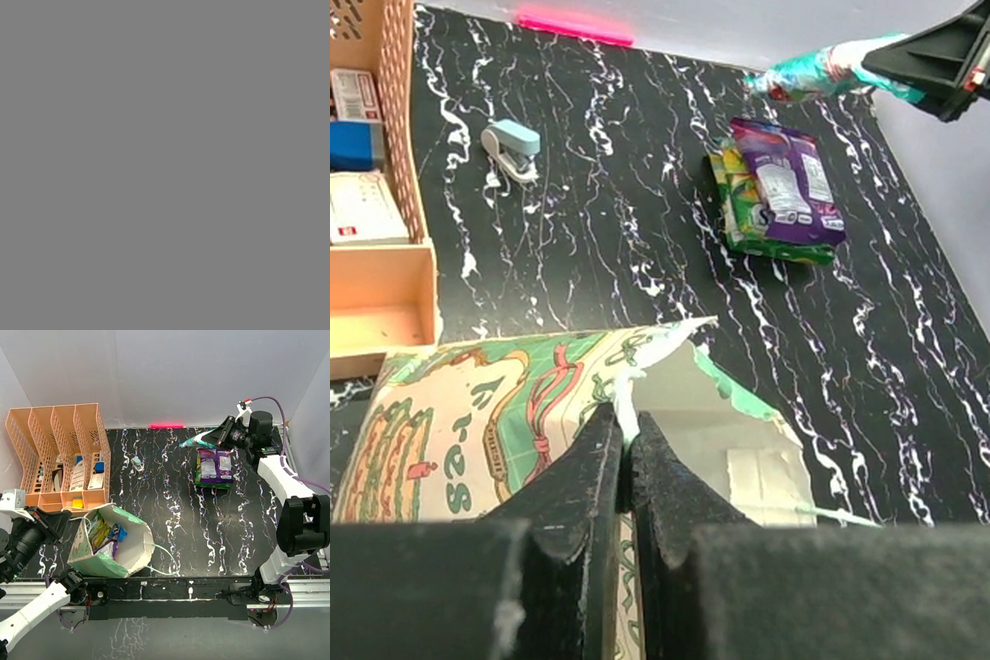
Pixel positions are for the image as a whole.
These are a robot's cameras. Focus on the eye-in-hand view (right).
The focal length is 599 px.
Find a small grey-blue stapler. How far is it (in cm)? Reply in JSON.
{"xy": [511, 146], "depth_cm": 59.6}
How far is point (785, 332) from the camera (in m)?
0.681
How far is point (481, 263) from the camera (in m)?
0.560
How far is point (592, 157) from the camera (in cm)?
68.1
